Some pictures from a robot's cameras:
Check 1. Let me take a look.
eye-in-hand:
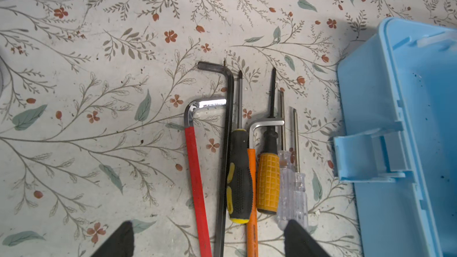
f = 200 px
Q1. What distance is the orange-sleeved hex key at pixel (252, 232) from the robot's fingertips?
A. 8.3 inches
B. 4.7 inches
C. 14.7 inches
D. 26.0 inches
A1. B. 4.7 inches

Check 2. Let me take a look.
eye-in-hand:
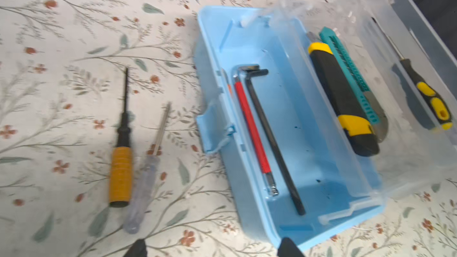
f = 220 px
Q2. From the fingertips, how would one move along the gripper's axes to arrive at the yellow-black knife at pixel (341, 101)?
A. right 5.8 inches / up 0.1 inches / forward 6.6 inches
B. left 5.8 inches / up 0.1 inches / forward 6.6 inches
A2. A. right 5.8 inches / up 0.1 inches / forward 6.6 inches

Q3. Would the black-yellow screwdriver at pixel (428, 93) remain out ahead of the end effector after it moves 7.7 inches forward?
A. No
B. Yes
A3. A. No

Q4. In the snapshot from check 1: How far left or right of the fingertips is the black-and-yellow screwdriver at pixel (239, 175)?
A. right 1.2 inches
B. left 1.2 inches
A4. A. right 1.2 inches

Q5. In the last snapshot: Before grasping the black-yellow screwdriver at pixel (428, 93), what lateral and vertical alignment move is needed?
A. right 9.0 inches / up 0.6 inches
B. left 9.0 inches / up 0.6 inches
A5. A. right 9.0 inches / up 0.6 inches

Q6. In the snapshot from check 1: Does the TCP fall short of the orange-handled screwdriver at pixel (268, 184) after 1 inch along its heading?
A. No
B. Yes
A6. B. Yes

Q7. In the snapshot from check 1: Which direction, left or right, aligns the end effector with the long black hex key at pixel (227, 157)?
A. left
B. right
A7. B. right

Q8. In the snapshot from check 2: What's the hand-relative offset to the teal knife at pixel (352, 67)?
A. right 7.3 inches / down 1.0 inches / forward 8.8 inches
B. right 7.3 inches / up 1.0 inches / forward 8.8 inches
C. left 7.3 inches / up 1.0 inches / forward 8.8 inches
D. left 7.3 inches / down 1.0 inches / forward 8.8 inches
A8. B. right 7.3 inches / up 1.0 inches / forward 8.8 inches

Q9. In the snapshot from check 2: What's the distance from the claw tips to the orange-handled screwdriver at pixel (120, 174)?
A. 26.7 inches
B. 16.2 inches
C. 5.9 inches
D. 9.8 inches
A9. C. 5.9 inches

